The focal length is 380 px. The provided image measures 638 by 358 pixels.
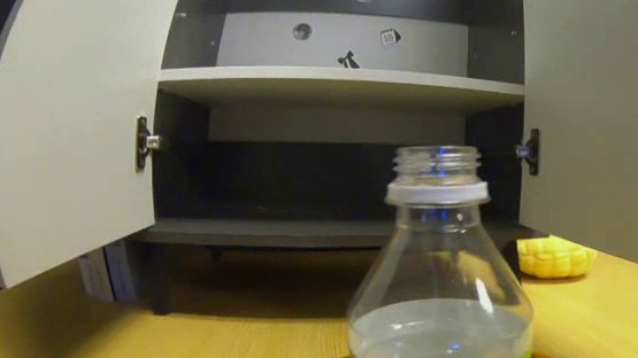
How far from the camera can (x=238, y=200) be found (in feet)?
2.201

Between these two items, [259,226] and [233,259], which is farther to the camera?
[233,259]

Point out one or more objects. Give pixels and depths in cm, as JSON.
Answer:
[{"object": "bottle", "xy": [442, 342], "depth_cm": 8.8}]

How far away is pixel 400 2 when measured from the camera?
2.241ft

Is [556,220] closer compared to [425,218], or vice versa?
[425,218]

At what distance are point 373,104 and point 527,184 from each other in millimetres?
291

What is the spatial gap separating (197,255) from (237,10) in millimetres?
557

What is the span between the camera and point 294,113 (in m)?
0.669

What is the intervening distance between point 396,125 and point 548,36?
36.2 cm

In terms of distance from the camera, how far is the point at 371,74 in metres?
0.407

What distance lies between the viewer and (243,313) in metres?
0.468

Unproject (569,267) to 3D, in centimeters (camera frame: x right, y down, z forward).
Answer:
(38.7, 16.6, 46.6)

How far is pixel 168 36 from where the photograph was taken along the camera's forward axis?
0.421 meters

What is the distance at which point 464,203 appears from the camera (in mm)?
97

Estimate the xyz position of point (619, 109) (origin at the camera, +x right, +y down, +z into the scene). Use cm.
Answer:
(25.3, -7.4, 23.5)

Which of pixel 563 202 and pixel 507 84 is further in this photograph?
pixel 507 84

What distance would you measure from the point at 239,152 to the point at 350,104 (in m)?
0.224

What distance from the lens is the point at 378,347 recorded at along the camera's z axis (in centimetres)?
9.7
